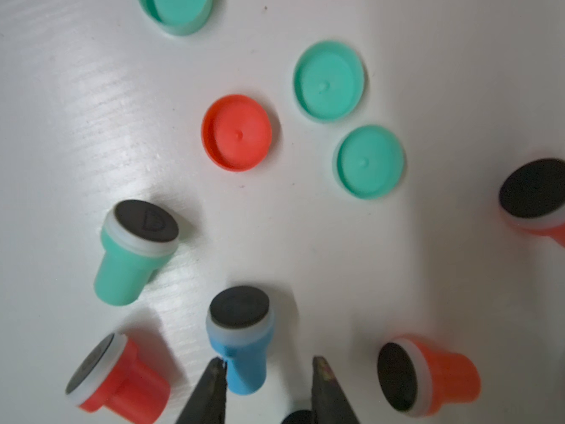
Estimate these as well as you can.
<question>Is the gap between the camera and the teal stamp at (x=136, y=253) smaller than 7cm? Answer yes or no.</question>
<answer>No.</answer>
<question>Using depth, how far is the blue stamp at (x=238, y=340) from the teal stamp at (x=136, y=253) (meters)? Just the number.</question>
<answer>0.046</answer>
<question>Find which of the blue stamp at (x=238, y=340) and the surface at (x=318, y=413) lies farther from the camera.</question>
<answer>blue stamp at (x=238, y=340)</answer>
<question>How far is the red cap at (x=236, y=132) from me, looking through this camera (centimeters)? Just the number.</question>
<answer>11.1</answer>
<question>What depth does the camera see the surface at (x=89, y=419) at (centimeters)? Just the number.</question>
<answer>12.6</answer>
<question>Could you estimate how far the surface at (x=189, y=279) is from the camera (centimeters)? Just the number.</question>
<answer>12.0</answer>
